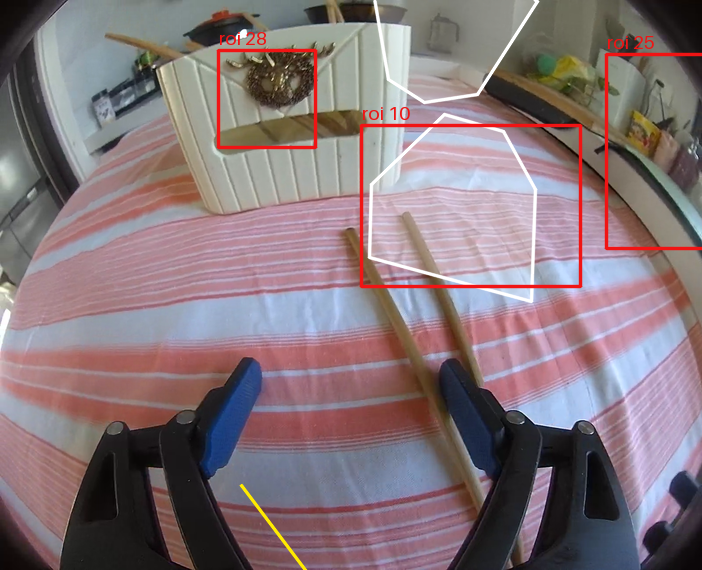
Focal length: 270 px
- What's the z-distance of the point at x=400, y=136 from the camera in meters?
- 0.163 meters.
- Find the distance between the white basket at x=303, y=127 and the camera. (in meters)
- 0.141 meters.
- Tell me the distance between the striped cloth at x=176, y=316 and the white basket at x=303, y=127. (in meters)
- 0.135 meters.
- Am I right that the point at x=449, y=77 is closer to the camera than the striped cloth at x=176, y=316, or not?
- No.
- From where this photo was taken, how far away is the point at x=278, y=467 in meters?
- 0.093 meters.
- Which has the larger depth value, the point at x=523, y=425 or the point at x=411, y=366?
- The point at x=411, y=366.
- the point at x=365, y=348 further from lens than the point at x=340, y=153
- No.
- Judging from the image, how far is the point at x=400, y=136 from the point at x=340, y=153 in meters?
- 0.044 meters.
